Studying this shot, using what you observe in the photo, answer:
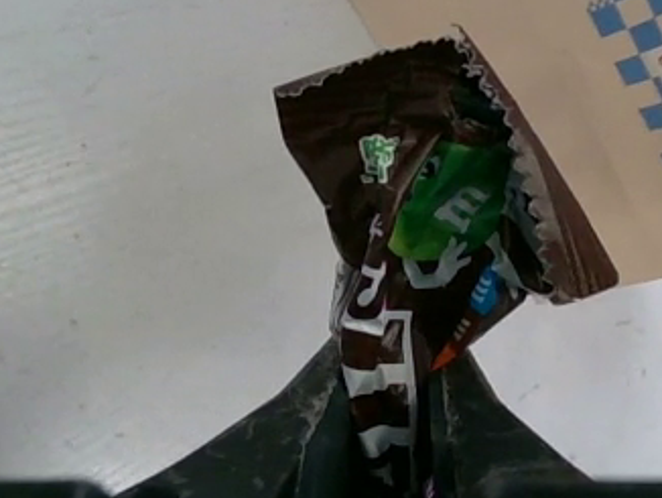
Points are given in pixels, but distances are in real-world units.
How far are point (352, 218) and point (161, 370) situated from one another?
181 millimetres

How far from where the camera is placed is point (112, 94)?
0.938 ft

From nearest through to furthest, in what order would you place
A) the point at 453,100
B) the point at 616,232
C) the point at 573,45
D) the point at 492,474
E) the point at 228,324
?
1. the point at 492,474
2. the point at 453,100
3. the point at 228,324
4. the point at 573,45
5. the point at 616,232

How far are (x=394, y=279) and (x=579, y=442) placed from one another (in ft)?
1.172

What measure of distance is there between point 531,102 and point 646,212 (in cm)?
7.4

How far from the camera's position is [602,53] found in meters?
0.317

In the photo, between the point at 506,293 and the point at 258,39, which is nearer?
the point at 506,293

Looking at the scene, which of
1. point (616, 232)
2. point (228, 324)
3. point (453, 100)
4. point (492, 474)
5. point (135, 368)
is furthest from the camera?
point (616, 232)

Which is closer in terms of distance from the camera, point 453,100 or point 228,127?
point 453,100

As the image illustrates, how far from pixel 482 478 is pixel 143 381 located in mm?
211

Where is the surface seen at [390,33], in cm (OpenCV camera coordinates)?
(2.8, -9.9, 36.8)

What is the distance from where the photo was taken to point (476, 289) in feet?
0.379

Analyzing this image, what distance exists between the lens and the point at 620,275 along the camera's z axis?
15.20 inches

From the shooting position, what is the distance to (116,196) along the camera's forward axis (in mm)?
280

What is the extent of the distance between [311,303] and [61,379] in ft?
0.339

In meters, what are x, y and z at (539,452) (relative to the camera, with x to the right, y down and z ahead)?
(0.023, 0.023, 0.087)

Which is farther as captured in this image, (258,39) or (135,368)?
(258,39)

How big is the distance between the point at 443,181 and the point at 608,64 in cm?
23.7

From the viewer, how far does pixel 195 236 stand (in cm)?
29.8

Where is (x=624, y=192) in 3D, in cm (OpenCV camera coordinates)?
(13.5, -2.6, 35.4)

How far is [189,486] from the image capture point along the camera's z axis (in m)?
0.079

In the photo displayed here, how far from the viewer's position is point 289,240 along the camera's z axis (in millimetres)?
324

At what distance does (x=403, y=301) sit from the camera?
11.6 centimetres
